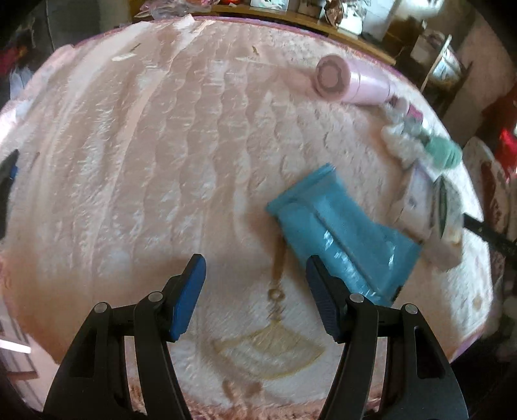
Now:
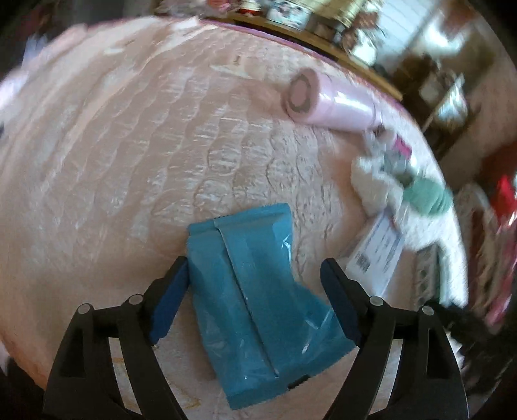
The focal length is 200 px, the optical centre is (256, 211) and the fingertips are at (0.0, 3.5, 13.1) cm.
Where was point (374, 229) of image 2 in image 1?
[412, 177]
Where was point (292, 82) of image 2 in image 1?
[319, 68]
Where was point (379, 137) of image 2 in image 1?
[395, 107]
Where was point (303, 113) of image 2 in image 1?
[337, 93]
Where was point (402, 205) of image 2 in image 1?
[426, 158]
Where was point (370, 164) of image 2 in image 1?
[394, 130]
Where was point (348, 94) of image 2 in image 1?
[368, 73]
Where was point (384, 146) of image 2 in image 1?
[402, 114]
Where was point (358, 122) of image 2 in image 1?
[379, 96]
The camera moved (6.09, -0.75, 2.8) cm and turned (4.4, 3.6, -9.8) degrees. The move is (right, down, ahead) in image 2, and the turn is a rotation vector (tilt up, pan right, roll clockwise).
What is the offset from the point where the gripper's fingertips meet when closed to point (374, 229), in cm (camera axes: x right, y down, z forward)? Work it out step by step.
Match in image 1: (412, 177)
Lens distortion: too large to triangulate
Estimated depth ≈ 15.7 cm
Right of the camera ≈ 10.7 cm
Down from the camera ≈ 1.6 cm
Offset = (right, down, depth) − fingertips = (10.7, 1.6, 15.7) − (0.0, 3.5, 13.1) = (10.7, -1.9, 2.6) cm
Between the fingers? no
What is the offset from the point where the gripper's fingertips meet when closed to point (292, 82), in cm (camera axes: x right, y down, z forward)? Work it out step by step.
Match in image 1: (319, 68)
Lens distortion: too large to triangulate
Estimated depth ≈ 20.2 cm
Right of the camera ≈ 4.4 cm
Down from the camera ≈ -15.5 cm
Offset = (right, down, depth) − fingertips = (4.4, -15.5, 20.2) − (0.0, 3.5, 13.1) = (4.4, -19.0, 7.1) cm
Between the fingers? no
